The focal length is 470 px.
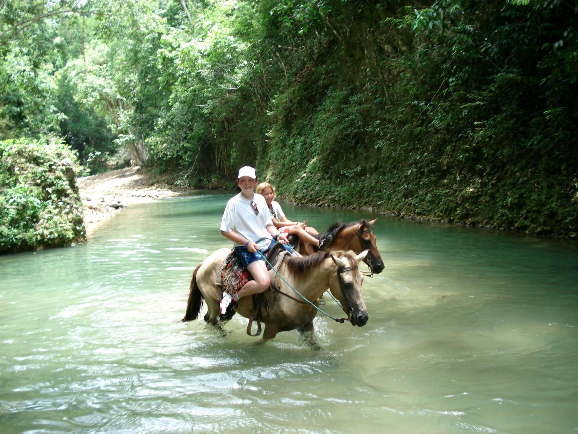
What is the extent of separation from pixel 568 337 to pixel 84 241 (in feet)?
43.3

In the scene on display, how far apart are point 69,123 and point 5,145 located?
4731cm

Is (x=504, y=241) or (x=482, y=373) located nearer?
(x=482, y=373)

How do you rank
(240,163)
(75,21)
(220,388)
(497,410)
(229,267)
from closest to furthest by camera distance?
(497,410), (220,388), (229,267), (75,21), (240,163)

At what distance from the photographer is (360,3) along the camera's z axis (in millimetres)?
18906

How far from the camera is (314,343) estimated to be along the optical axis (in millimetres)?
5371

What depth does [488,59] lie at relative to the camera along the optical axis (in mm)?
13203

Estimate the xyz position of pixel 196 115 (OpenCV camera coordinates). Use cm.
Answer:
(-696, -761, 3556)

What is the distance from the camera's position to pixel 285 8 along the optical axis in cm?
1675

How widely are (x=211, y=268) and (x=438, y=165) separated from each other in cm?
1093

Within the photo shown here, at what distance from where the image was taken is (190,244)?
13383 mm

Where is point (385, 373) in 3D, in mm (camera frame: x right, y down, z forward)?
(984, 1583, 4820)

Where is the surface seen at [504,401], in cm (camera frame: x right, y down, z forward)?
(185, 158, 407)

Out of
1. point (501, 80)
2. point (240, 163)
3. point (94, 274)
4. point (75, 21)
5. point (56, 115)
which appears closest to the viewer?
point (94, 274)

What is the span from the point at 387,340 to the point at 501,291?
9.05 feet

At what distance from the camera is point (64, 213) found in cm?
1414

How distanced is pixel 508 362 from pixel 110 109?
46.9 meters

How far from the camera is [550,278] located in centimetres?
788

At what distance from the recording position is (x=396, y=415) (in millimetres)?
3955

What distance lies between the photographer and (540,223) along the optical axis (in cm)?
1141

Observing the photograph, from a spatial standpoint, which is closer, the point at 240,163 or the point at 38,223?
the point at 38,223

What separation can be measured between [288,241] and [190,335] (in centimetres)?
190
